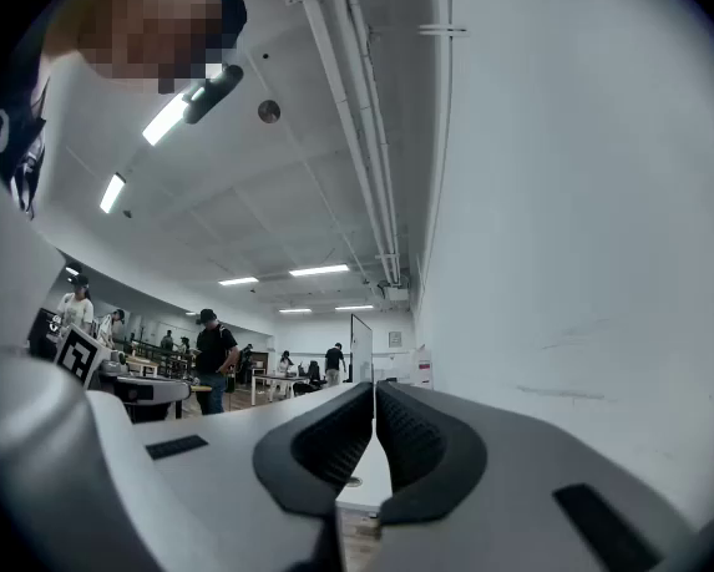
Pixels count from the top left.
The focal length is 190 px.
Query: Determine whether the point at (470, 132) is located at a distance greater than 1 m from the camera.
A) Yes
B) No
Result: B
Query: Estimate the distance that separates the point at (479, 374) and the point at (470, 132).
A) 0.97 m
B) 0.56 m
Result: A
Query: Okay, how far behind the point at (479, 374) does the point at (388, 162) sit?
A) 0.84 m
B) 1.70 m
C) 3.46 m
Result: A
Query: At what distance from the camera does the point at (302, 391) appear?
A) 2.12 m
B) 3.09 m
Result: B
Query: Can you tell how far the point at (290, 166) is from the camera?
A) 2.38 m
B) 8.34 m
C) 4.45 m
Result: A
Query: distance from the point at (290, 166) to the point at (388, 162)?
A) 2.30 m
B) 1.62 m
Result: B
